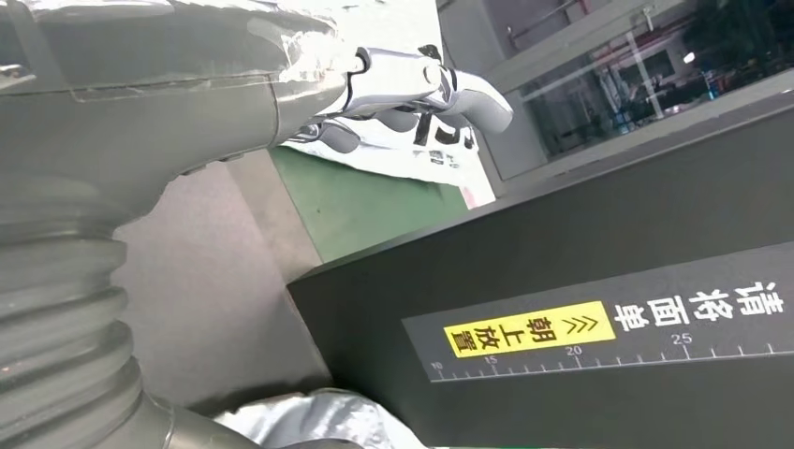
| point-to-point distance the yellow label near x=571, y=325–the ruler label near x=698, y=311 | 49 mm |
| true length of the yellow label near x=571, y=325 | 82 mm |
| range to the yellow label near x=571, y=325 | 184 mm |
